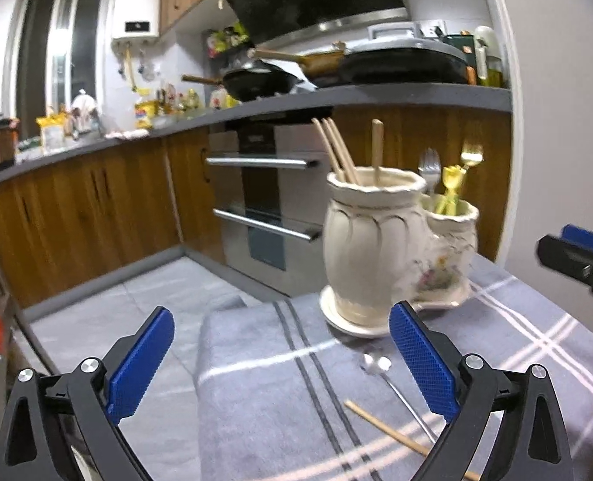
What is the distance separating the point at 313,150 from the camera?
2.299ft

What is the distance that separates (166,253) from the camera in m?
1.47

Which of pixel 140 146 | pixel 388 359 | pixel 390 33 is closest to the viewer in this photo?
pixel 388 359

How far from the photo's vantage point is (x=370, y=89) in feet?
1.65

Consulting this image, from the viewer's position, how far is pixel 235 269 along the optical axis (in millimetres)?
1218

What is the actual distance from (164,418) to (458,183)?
35.12 inches

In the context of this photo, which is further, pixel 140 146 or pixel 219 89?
pixel 219 89

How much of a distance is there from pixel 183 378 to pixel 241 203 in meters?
0.68

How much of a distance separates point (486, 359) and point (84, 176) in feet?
4.99

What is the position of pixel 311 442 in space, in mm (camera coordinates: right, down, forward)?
(13, 148, 156)

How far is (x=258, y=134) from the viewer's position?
811 millimetres

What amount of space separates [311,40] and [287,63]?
0.19 meters

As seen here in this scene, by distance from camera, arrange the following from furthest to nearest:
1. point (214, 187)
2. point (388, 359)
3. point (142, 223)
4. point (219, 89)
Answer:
1. point (219, 89)
2. point (142, 223)
3. point (214, 187)
4. point (388, 359)

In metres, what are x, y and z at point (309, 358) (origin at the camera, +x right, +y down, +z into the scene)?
(0.013, 0.112, 0.236)

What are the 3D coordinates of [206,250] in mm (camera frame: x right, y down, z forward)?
(-467, 52, 1344)

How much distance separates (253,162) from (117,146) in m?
0.86

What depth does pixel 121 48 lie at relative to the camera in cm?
123.0

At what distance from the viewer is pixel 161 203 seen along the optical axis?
1379mm

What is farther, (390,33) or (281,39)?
(281,39)

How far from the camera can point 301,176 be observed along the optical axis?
0.76m

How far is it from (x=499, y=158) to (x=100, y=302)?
166.1 centimetres

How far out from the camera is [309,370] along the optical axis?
0.22 metres

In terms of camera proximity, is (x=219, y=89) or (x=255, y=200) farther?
(x=219, y=89)
